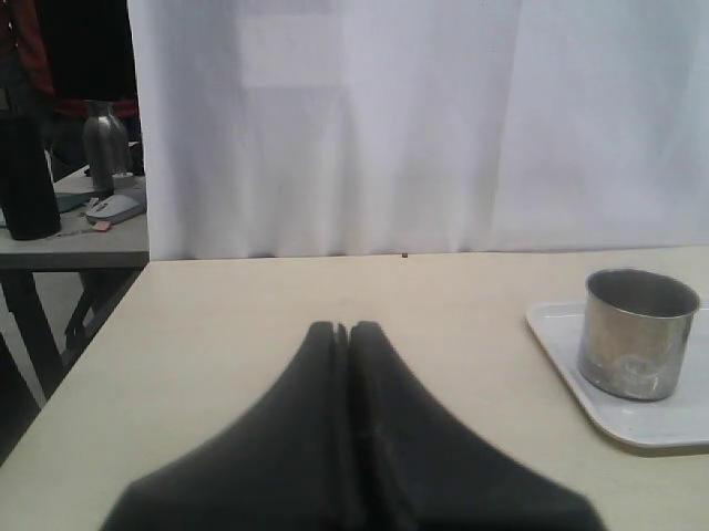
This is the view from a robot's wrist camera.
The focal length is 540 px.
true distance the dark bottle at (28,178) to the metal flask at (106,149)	0.20m
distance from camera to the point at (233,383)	0.46m
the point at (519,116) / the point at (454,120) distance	0.07m
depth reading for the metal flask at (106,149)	1.03m
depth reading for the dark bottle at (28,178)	0.85m
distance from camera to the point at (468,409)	0.42m
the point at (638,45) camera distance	0.61m
